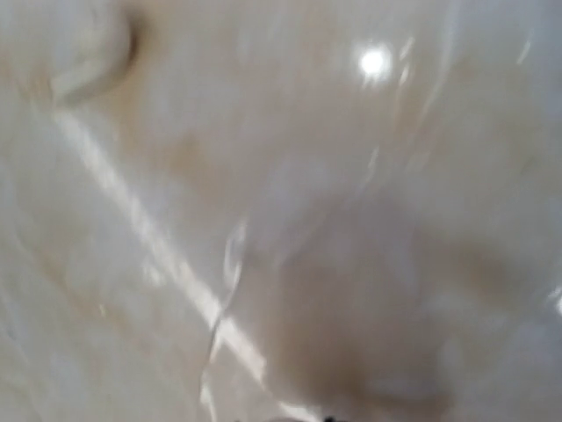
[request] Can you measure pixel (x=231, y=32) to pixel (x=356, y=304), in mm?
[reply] 77 mm
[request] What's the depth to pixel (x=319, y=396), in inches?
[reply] 4.5 in
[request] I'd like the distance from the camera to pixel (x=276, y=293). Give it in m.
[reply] 0.115 m
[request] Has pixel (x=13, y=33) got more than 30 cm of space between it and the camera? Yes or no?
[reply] No
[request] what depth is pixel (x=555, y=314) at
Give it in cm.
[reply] 10.2 cm
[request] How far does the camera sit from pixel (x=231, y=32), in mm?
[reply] 111 mm
